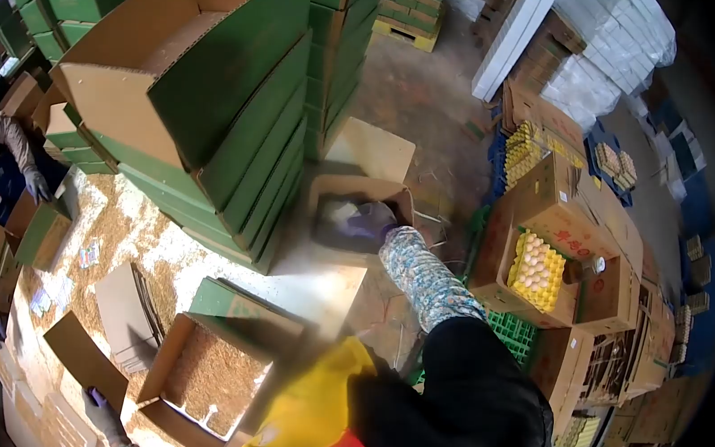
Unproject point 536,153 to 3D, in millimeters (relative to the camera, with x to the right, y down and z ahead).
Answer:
(1099, -398, 1379)

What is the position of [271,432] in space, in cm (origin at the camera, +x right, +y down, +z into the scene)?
(-9.2, 25.0, 24.5)

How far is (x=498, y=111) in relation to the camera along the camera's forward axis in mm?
2003

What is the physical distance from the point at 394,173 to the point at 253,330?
595mm

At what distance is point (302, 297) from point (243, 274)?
168 mm

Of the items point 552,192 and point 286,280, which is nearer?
point 286,280

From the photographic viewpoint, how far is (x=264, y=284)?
675mm

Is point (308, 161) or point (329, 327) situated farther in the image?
point (308, 161)

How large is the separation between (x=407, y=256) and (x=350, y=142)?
0.46 metres

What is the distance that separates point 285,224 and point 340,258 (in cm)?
17.7

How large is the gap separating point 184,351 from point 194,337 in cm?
4.7

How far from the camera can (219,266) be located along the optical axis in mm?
672

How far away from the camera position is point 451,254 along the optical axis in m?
1.59

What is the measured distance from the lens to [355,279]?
703 mm

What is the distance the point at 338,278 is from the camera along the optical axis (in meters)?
0.68

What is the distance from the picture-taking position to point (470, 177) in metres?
1.81

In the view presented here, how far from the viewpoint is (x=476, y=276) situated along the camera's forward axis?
1277 millimetres

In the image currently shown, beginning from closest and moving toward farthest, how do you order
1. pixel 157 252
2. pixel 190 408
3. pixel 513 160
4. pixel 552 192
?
1. pixel 190 408
2. pixel 157 252
3. pixel 552 192
4. pixel 513 160

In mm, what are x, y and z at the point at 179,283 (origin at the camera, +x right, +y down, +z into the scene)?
(-483, 176, 633)

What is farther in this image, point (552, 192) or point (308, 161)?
point (552, 192)

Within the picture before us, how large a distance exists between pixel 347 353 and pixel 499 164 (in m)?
1.65

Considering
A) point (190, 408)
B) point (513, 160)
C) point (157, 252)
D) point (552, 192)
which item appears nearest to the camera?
point (190, 408)

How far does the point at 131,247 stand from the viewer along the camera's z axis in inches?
24.90
